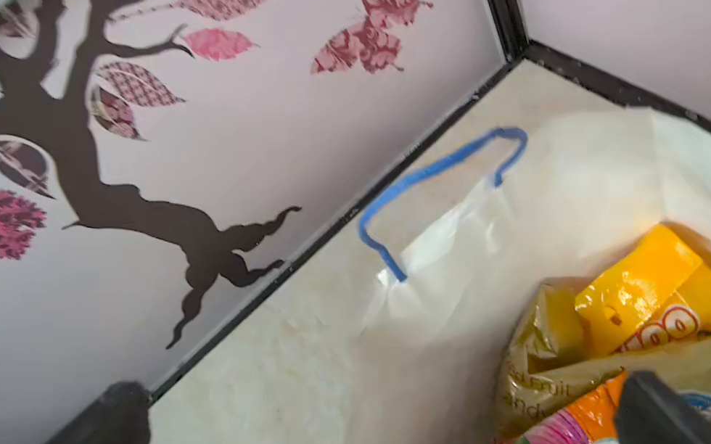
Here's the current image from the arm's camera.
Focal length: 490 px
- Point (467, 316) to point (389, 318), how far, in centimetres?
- 7.1 cm.
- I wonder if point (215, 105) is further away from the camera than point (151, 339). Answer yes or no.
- No.
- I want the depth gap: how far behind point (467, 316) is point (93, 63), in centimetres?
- 14.2 cm.
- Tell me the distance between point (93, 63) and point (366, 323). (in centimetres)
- 38.5 cm.
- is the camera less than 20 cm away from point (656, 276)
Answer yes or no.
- No.
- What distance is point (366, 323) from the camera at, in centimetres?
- 28.3 cm.
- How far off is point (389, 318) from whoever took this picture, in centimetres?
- 29.3 cm.
